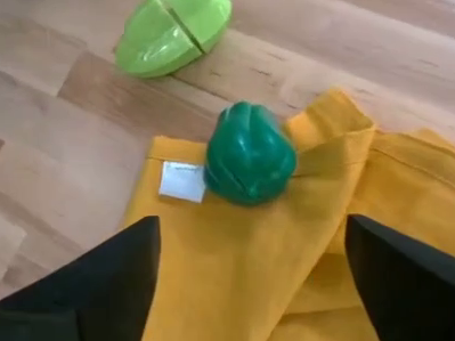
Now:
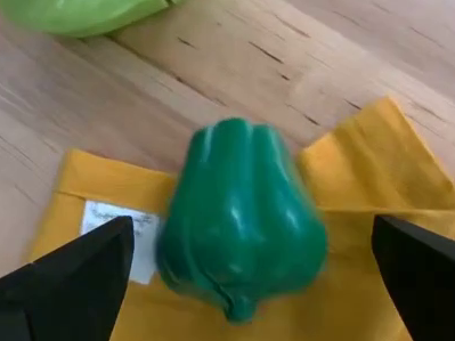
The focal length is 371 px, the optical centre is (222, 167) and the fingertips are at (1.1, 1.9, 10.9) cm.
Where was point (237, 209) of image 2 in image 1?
[241, 140]
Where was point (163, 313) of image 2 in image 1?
[210, 221]
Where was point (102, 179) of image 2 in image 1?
[171, 149]
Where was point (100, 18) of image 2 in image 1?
[166, 61]
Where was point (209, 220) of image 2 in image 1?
[228, 146]
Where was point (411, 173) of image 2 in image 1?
[350, 123]
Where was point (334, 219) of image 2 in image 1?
[307, 154]
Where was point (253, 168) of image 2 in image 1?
[250, 122]
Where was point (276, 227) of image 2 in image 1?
[262, 145]
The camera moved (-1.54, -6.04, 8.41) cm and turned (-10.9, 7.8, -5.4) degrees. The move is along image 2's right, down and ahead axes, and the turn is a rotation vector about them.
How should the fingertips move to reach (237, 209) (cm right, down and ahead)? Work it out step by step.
Same point in image 1: (241, 140)
Lens distortion: small
Without the rotation = (241, 140) rotated by (10.9, -7.8, 5.4) degrees = (196, 67)
Parallax in y = 67 - 209 = -142 px
Pixels from centre = 67 - 167 = -100 px
Depth = (focal length * move down - pixels from centre * move ahead) / parallax = (371 * (-6.04) - (-100) * 8.41) / (-142) = (-2240.84 - (-841)) / (-142) = -1399.84 / (-142) = 9.9 cm
Right of the camera = (x - centre x) * depth / focal length = (237 - 222) * 9.9 / 371 = 0.4 cm
Down from the camera = (y - centre y) * depth / focal length = (209 - 167) * 9.9 / 371 = 1.1 cm
Offset = (right, down, depth) - fingertips = (0.4, 1.1, 9.9) - (1.1, 1.9, 10.9) = (-0.7, -0.8, -1.0) cm
Between the fingers? maybe
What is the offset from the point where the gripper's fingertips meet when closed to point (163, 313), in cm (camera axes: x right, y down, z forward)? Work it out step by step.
Same point in image 1: (210, 221)
Lens distortion: small
Without the rotation = (210, 221) rotated by (10.9, -7.8, 5.4) degrees = (157, 147)
Parallax in y = 147 - 313 = -166 px
Pixels from centre = 147 - 167 = -20 px
Depth = (focal length * move down - pixels from centre * move ahead) / parallax = (371 * (-6.04) - (-20) * 8.41) / (-166) = (-2240.84 - (-168.2)) / (-166) = -2072.64 / (-166) = 12.5 cm
Right of the camera = (x - centre x) * depth / focal length = (163 - 222) * 12.5 / 371 = -2.0 cm
Down from the camera = (y - centre y) * depth / focal length = (313 - 167) * 12.5 / 371 = 4.9 cm
Offset = (right, down, depth) - fingertips = (-2.0, 4.9, 12.5) - (1.1, 1.9, 10.9) = (-3.1, 3.0, 1.6) cm
Between the fingers? no
